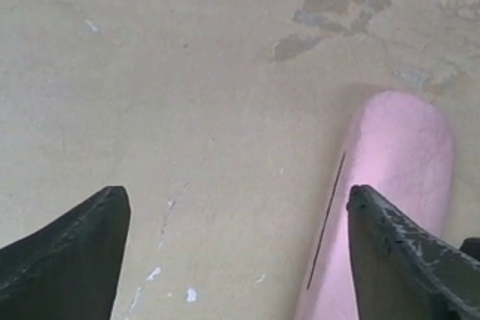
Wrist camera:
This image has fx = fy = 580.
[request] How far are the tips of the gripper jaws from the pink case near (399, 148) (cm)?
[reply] The pink case near (399, 148) sits 17.5 centimeters from the gripper's fingertips.
